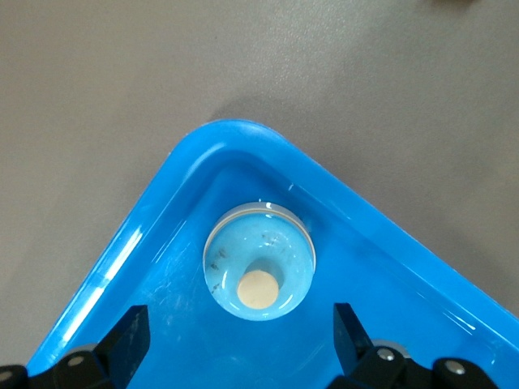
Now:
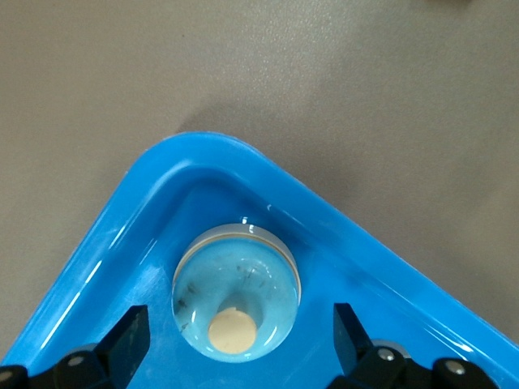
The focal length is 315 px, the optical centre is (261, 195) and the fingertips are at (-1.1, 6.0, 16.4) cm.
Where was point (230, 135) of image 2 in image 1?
[258, 122]
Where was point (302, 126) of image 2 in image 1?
[318, 116]
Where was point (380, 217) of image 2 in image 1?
[388, 198]
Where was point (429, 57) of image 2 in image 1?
[431, 56]
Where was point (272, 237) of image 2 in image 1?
[292, 213]
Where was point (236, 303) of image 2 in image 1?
[261, 266]
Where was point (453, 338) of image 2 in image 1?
[454, 307]
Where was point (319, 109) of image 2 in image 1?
[333, 102]
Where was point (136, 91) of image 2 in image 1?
[174, 86]
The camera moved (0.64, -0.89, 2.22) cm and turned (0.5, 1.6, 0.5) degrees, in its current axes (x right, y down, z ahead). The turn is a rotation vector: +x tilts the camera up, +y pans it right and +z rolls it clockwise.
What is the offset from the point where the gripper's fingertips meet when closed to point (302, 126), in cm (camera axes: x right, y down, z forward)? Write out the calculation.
In image 1: (318, 116)
Lens distortion: small
Corrected for the turn = (318, 116) rotated by (-0.5, -1.6, -0.5) degrees = (308, 119)
Shift in y = 119 - 126 = -7 px, too small to triangulate
Depth ≈ 15.3 cm
Right of the camera = (x - centre x) × depth / focal length = (302 - 261) × 15.3 / 315 = 2.0 cm
Down from the camera = (y - centre y) × depth / focal length = (126 - 195) × 15.3 / 315 = -3.4 cm
From the fingertips = (right, down, depth) - fingertips = (2.0, -3.4, 15.3) - (-1.1, 6.0, 16.4) = (3.1, -9.4, -1.1) cm
Is that point where the fingertips would close? no
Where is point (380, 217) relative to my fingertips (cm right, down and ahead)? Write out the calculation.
In image 1: (388, 198)
Lens distortion: small
Corrected for the turn = (388, 198) rotated by (-0.5, -1.6, -0.5) degrees = (378, 200)
Shift in y = 200 - 217 = -17 px
Pixels from centre = 200 - 195 = 5 px
Depth = (focal length × move down - pixels from centre × move ahead) / shift = (315 × (-0.89) - 5 × 2.22) / (-17) = (-280.35 - 11.1) / (-17) = -291.45 / (-17) = 17.1 cm
Right of the camera = (x - centre x) × depth / focal length = (380 - 261) × 17.1 / 315 = 6.5 cm
Down from the camera = (y - centre y) × depth / focal length = (217 - 195) × 17.1 / 315 = 1.2 cm
From the fingertips = (right, down, depth) - fingertips = (6.5, 1.2, 17.1) - (-1.1, 6.0, 16.4) = (7.6, -4.8, 0.7) cm
Is that point where the fingertips would close? no
